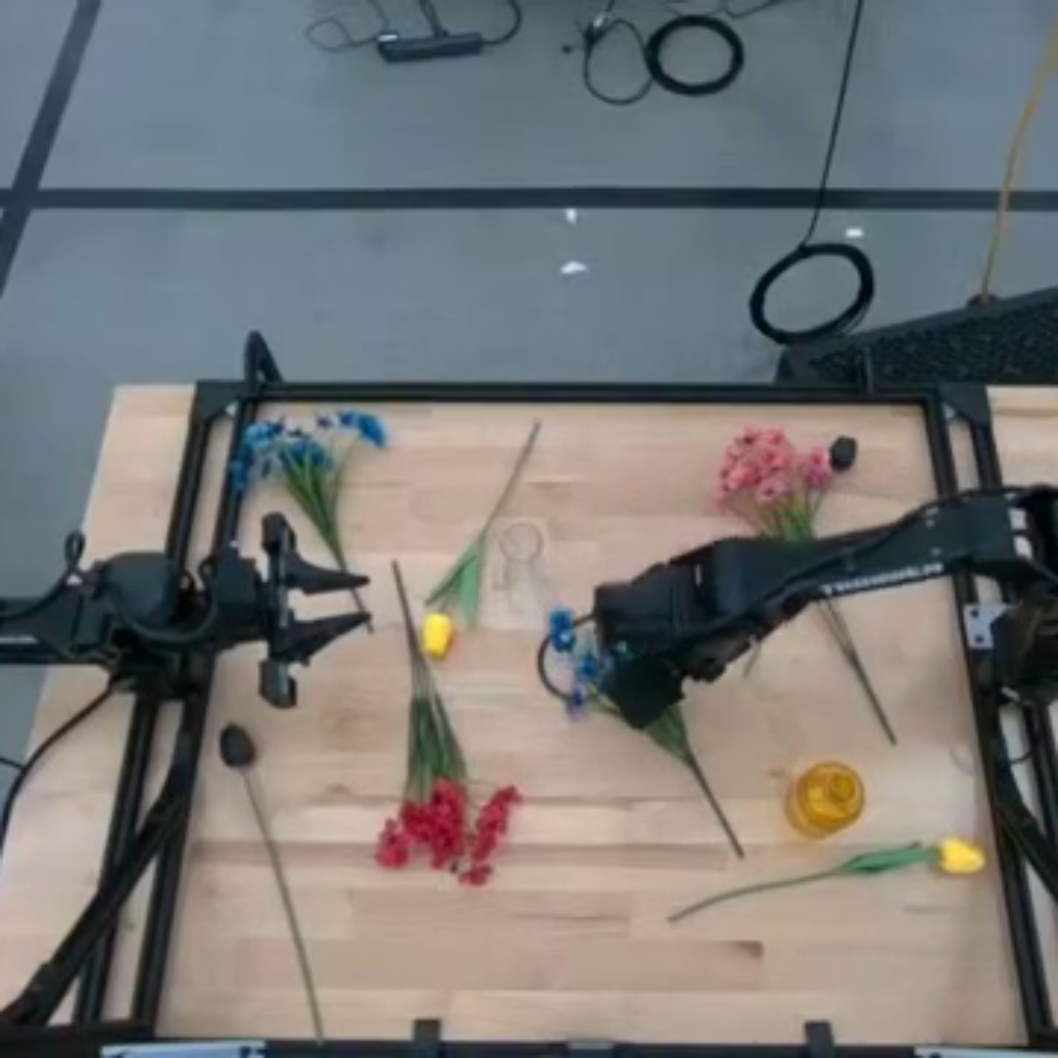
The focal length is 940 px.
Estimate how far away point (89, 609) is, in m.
0.86
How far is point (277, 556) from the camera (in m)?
0.90
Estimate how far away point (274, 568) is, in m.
0.88
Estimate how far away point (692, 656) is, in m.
0.84
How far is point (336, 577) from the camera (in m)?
0.89
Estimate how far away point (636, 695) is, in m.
0.86
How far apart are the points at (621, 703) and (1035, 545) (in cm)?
37.5
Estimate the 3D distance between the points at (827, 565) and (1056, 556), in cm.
16.3
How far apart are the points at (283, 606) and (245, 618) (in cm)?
5.7
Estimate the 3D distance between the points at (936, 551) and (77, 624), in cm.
73.8
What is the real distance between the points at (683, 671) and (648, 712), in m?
0.05
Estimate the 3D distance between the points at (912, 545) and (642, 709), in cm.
29.9
